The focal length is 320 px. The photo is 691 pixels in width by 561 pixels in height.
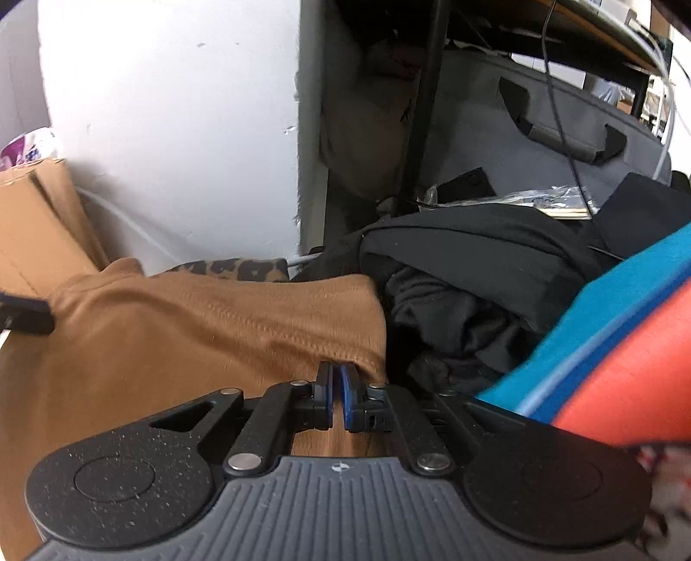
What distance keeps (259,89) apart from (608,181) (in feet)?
1.415

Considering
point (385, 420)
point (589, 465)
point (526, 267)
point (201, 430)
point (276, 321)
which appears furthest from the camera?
point (276, 321)

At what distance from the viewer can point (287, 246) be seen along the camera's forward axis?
29.3 cm

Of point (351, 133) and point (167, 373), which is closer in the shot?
point (167, 373)

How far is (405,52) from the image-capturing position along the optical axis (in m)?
0.450

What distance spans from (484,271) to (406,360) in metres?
0.072

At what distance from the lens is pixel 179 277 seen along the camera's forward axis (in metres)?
0.204

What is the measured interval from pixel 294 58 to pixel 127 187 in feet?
0.590

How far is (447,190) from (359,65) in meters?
0.399

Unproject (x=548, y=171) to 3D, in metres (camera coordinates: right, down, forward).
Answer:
(0.265, -0.156, 0.335)

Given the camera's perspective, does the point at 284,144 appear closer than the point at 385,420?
No

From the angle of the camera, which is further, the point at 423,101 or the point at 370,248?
the point at 423,101

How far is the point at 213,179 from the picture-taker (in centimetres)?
23.9

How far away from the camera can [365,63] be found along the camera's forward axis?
0.561m

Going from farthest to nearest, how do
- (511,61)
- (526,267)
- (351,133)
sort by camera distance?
(351,133) > (511,61) > (526,267)

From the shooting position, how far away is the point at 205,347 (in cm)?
17.5

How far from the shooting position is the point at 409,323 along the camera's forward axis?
7.49 inches

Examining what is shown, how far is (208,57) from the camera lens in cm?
16.7

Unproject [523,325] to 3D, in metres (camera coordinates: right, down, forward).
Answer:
(0.100, 0.018, 0.159)

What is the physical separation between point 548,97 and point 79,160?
52.7 centimetres

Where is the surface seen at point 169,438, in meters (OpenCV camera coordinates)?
(-0.040, 0.034, 0.062)

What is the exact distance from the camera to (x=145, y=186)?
23.3 cm

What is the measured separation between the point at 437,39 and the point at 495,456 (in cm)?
36.9
